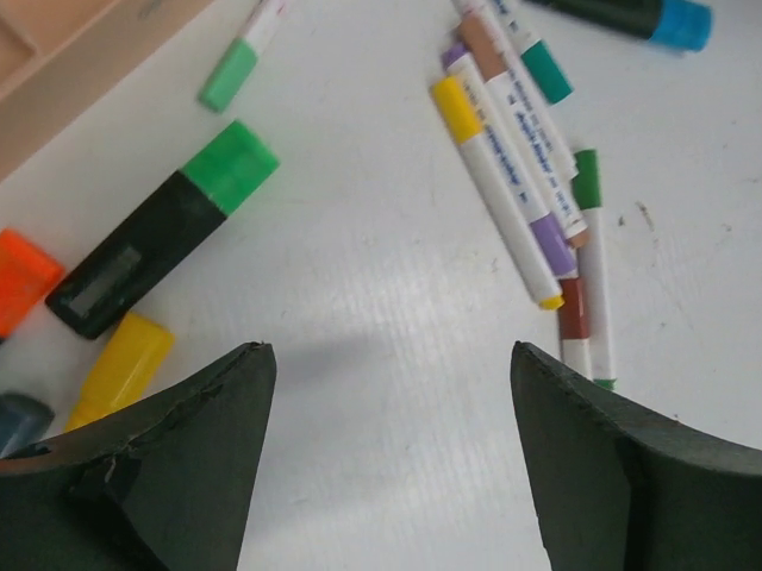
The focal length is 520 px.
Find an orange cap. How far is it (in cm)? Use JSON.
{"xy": [12, 274], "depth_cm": 18.5}
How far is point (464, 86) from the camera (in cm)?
24.1
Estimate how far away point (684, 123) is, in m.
0.283
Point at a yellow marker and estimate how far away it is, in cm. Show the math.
Pixel: (457, 112)
Edge pixels: (442, 81), (554, 309)
Apparent span = sqrt((554 - 442)**2 + (309 - 81)**2) = 254 px
Real span ~ 12.0 cm
Depth = focal length * real span / apparent span = 520 * 12.0 / 254 = 24.6 cm
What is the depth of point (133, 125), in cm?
20.9
